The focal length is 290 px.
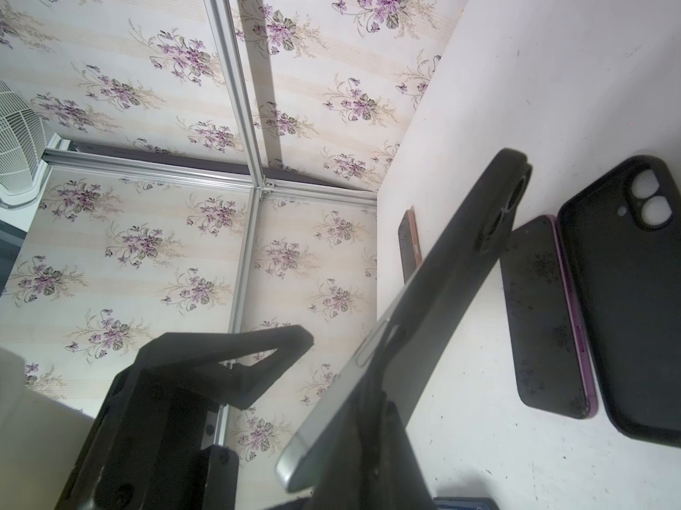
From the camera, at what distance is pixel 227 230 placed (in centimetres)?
90.6

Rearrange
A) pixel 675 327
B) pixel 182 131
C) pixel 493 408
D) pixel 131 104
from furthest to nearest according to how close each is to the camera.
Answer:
1. pixel 182 131
2. pixel 131 104
3. pixel 493 408
4. pixel 675 327

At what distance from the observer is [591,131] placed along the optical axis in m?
0.197

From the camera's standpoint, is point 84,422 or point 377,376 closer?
point 377,376

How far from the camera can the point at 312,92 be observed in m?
0.674

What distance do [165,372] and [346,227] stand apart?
824mm

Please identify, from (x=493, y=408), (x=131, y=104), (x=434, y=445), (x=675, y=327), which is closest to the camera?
(x=675, y=327)

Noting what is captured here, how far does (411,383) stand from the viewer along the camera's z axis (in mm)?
108

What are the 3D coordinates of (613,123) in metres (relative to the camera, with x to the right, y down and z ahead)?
(0.191, -0.087, 0.181)

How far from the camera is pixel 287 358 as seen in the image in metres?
0.164

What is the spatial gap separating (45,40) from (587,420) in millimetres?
1042

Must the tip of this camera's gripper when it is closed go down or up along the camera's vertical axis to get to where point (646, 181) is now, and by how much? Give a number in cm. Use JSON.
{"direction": "up", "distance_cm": 9.2}

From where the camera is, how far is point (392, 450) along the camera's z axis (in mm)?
70

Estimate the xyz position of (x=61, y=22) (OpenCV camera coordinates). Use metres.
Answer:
(-0.535, -0.423, 0.609)

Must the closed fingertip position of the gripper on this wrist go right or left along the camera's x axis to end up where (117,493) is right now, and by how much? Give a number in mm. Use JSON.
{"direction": "left", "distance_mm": 94}

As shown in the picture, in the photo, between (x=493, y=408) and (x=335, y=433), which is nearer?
(x=335, y=433)

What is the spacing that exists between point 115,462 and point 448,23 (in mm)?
630

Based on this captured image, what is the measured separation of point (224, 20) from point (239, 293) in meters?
0.574

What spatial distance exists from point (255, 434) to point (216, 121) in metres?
0.774

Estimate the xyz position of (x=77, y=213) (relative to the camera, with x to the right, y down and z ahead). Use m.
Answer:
(-0.719, -0.108, 0.868)

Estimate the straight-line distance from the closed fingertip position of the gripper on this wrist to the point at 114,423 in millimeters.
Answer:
116

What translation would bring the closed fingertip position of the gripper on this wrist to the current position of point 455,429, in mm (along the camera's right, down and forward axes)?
(141, 161, 264)

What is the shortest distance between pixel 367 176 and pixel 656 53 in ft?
2.476

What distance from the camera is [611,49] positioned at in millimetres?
186

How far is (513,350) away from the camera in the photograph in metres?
0.253

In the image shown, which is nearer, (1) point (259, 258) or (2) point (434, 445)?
(2) point (434, 445)

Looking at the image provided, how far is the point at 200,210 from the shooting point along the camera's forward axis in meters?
0.913
